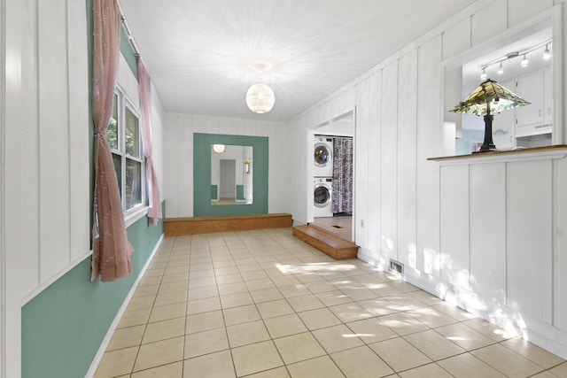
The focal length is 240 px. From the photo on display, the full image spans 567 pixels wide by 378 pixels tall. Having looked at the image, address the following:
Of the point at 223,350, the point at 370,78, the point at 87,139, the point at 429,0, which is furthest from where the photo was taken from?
the point at 370,78

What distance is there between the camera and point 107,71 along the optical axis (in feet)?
5.50

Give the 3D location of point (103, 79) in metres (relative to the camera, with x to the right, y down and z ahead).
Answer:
(-1.18, -0.72, 1.60)

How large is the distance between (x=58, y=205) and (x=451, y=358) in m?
2.54

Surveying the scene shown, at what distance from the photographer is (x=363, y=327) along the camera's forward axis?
80.9 inches

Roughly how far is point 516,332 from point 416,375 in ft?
3.57

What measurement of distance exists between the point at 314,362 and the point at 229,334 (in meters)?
0.71

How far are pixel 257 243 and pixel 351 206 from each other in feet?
10.7

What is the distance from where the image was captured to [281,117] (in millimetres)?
6250

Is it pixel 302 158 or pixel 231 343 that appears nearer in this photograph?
pixel 231 343

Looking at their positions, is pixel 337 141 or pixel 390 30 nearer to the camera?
pixel 390 30

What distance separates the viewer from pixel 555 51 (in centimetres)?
170

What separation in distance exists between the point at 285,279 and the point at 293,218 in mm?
3376

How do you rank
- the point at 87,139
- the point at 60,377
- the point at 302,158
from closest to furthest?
the point at 60,377 → the point at 87,139 → the point at 302,158

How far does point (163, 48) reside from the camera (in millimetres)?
2953

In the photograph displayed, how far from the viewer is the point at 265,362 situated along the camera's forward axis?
1647 mm

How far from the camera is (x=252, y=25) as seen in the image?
2506 millimetres

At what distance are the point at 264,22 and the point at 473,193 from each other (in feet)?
8.47

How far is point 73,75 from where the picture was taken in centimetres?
132

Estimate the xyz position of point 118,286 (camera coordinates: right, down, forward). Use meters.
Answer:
(-1.46, 0.86, 2.17)

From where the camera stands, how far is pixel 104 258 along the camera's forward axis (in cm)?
161

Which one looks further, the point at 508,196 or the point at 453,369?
the point at 508,196

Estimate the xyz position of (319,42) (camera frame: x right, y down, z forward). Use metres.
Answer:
(0.41, -1.68, 2.80)
